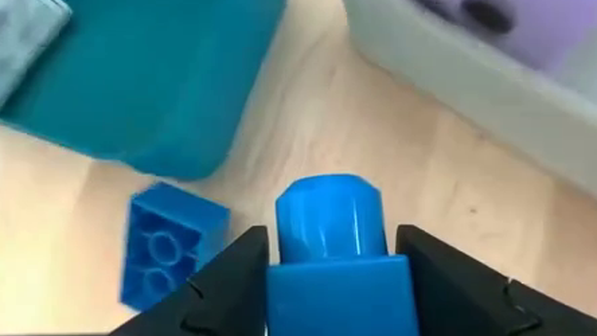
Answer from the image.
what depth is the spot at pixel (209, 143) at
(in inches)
about 6.2 inches
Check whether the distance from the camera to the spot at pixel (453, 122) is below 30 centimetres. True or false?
true
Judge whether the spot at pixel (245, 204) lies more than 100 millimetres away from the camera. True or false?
true
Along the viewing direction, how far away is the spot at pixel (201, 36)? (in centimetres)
about 20.4 centimetres
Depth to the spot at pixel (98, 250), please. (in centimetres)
about 18.4 centimetres
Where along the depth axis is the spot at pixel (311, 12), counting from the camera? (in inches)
about 7.9 inches
